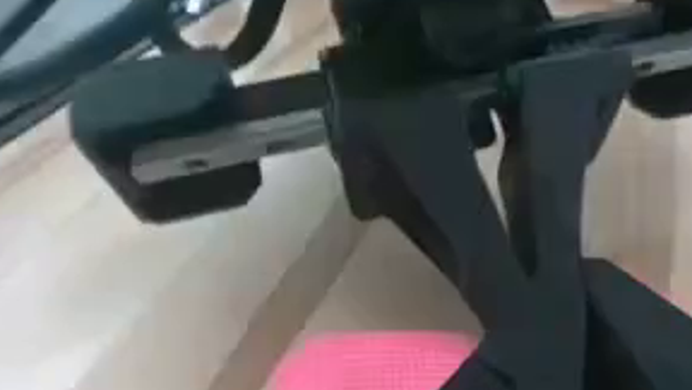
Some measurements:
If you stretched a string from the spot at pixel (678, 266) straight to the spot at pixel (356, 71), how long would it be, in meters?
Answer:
0.106
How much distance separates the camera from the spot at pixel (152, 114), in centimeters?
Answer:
17.7
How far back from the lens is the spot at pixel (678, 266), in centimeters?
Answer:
20.8
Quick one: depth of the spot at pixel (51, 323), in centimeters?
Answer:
21.6
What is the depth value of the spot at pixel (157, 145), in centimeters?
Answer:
18.2
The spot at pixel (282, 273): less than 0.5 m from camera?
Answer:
yep
